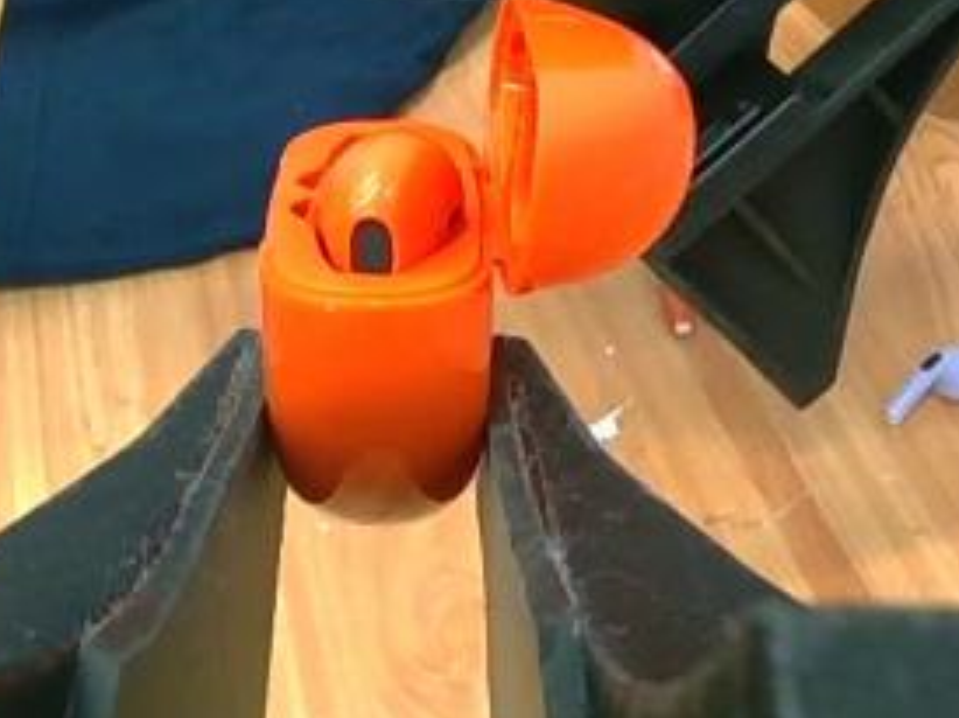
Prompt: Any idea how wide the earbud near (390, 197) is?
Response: about 0.013m

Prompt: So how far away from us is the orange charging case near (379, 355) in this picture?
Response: about 0.111m

